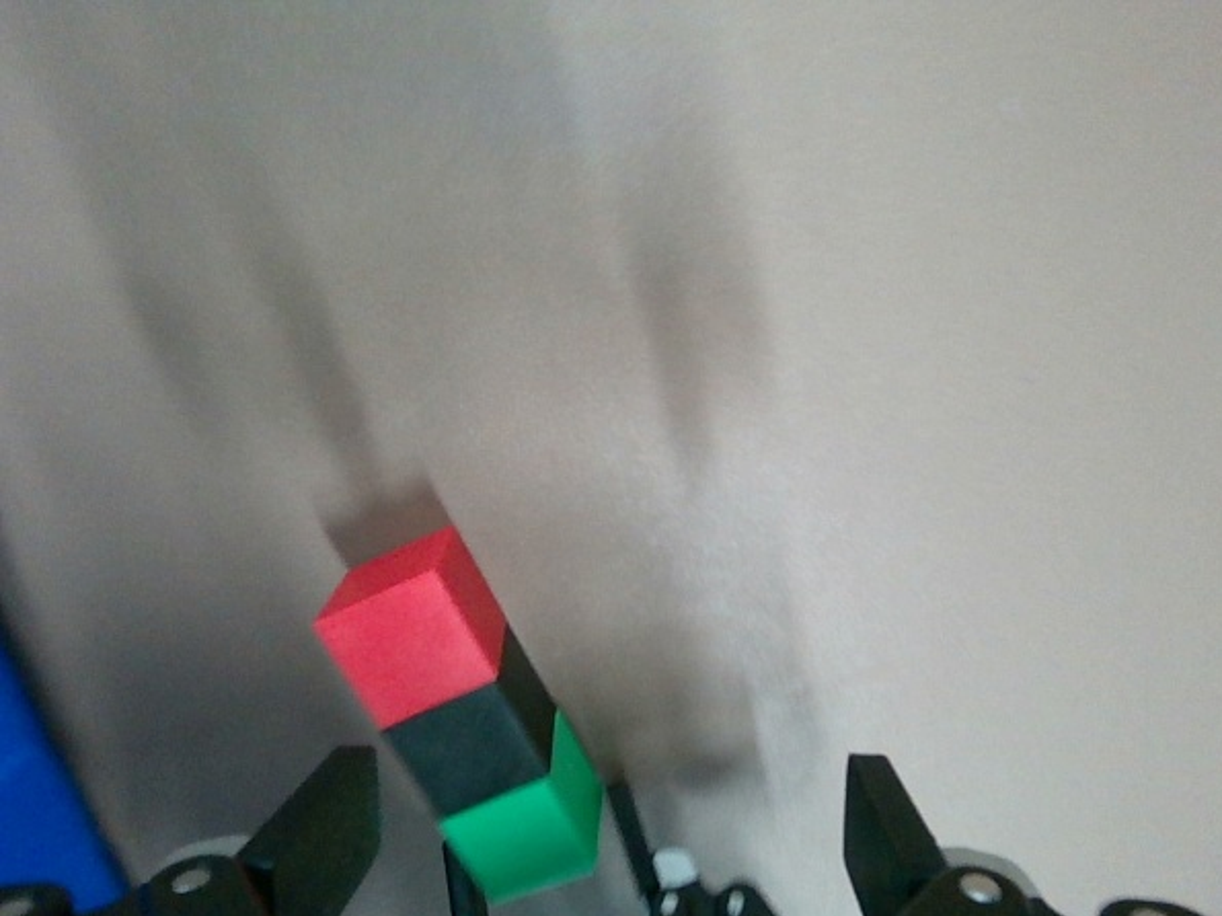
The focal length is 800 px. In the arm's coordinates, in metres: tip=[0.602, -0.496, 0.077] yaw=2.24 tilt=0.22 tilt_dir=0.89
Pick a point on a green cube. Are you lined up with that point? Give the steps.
Green cube: pixel (526, 841)
Where the gripper would land: (615, 642)
Error right in the image ≈ -0.021 m
Error up in the image ≈ -0.024 m
Image right, in the arm's axes = (cos(yaw), sin(yaw)) = (cos(2.24), sin(2.24)) = (-0.620, 0.784)
Image up, in the arm's axes = (-sin(yaw), cos(yaw)) = (-0.784, -0.620)
Move = error right × image right + error up × image up = -0.021 × (-0.620, 0.784) + (-0.024) × (-0.784, -0.620) = (0.032, -0.002) m
Target = tip + move = (0.602, -0.496) + (0.032, -0.002) = (0.634, -0.498) m
Length of the move = √(0.032² + (-0.002)²) = 0.032 m
Lined up (within 0.02 m)? 0.032 ≥ 0.02, so no
